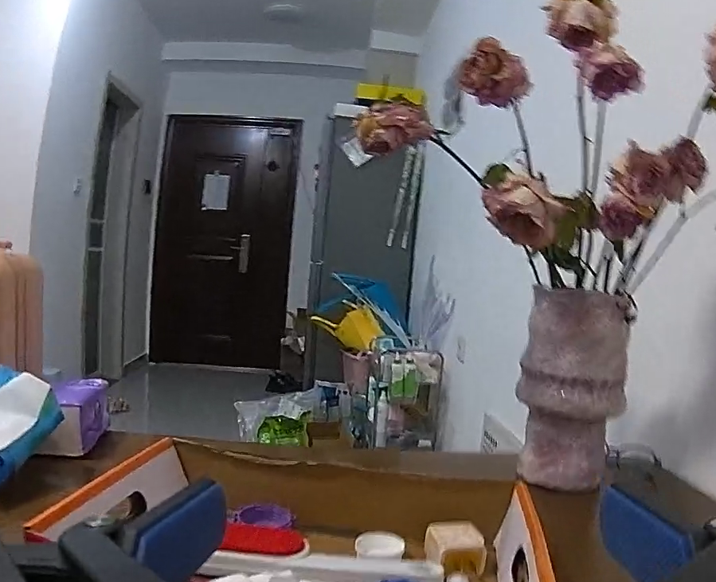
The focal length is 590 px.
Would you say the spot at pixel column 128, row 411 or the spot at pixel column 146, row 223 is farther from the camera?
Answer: The spot at pixel column 146, row 223
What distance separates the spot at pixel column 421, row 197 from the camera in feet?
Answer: Approximately 10.4ft
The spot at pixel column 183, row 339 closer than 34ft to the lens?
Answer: Yep
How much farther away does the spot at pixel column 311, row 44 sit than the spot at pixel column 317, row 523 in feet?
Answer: Approximately 12.8ft
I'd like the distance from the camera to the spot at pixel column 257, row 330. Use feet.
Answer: Approximately 16.2ft
